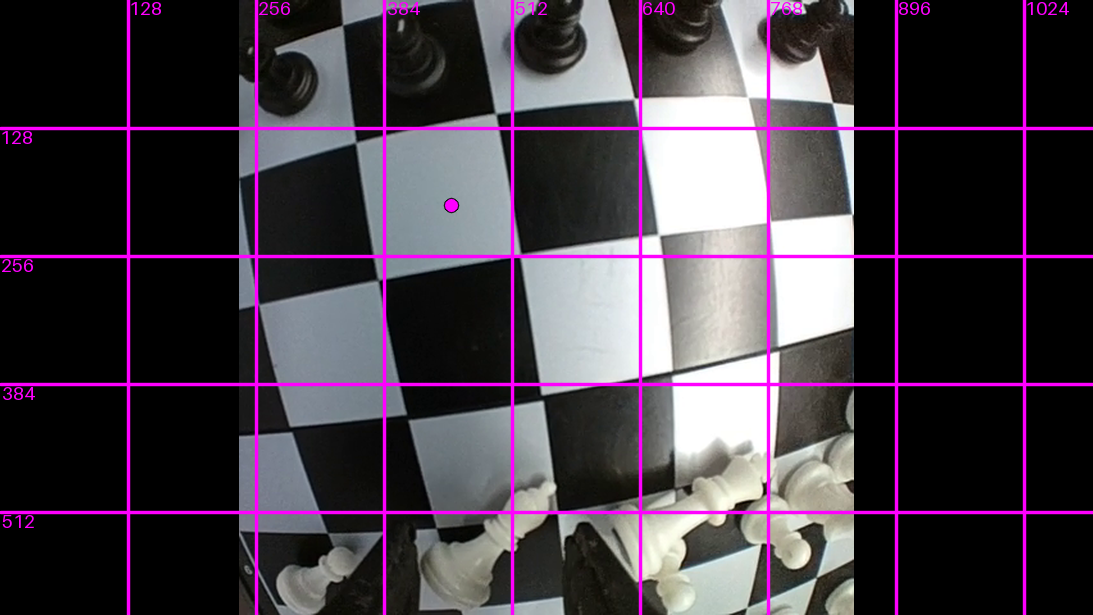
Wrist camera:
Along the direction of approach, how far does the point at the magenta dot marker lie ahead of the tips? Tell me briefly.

About 2.9 cm, forward only.

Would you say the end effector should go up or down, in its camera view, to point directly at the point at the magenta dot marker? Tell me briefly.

Up, in the image.

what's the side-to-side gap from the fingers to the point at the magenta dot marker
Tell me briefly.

About 0.9 cm to the left.

